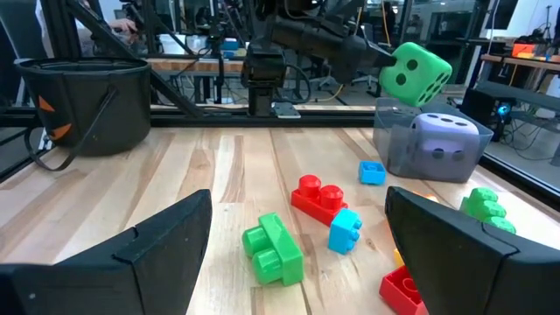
The lateral and vertical move bringing the gripper in line with the green brick located at (271, 248) is 1.7 centimeters to the left and 11.2 centimeters down.
In the eye-in-hand camera, the up/down gap between the gripper's aim and the blue brick located at (345, 226) is 10.7 centimeters down.
I need to move sideways to line up with the blue brick located at (345, 226), and the move is 5.5 centimeters to the right.
